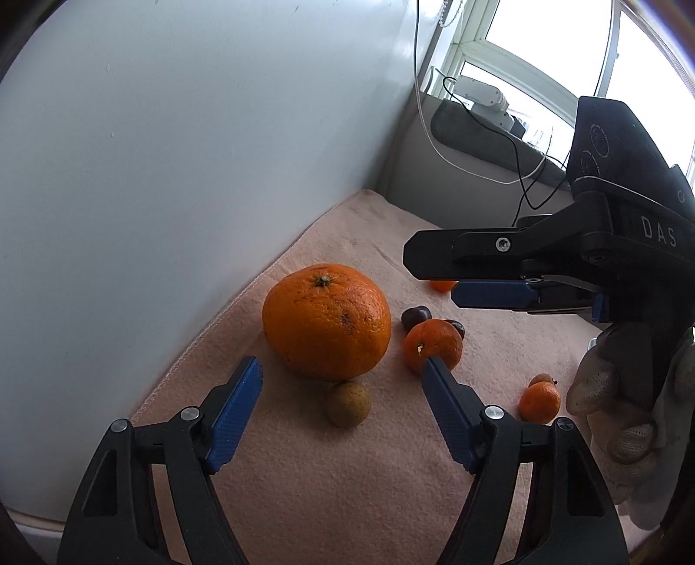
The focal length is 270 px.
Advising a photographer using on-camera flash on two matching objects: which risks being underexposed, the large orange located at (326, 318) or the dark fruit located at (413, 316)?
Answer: the dark fruit
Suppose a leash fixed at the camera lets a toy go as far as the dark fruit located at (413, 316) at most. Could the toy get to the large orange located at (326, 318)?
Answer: yes
